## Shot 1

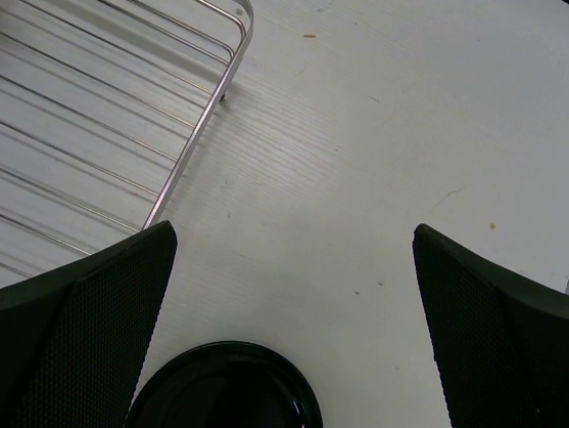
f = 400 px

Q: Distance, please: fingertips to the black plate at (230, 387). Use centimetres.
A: approximately 22.1 cm
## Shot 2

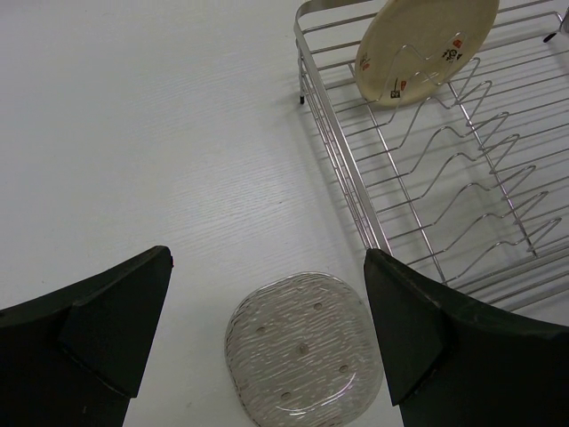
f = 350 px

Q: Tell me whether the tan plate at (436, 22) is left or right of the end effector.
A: right
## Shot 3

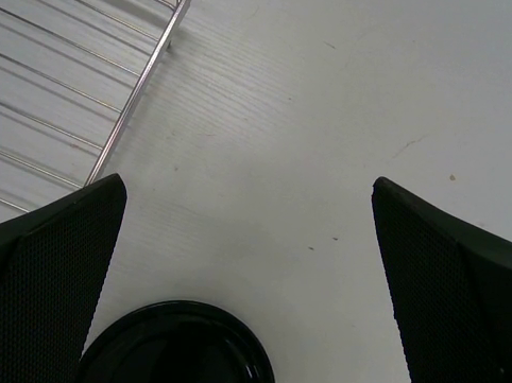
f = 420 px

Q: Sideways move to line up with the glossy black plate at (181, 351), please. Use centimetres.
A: left: 5.7 cm
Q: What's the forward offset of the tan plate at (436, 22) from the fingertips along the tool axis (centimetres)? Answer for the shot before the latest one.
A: approximately 28.5 cm
